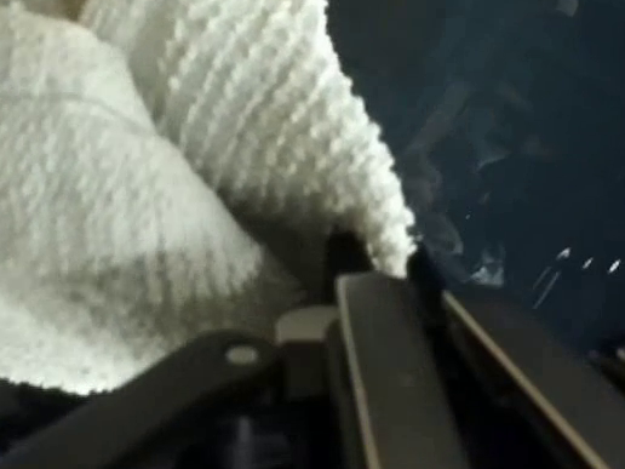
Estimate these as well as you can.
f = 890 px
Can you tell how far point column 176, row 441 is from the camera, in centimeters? 10.2 centimeters
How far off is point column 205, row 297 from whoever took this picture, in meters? 0.147 meters
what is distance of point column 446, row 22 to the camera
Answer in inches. 134.8 inches
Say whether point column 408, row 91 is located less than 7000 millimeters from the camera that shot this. yes
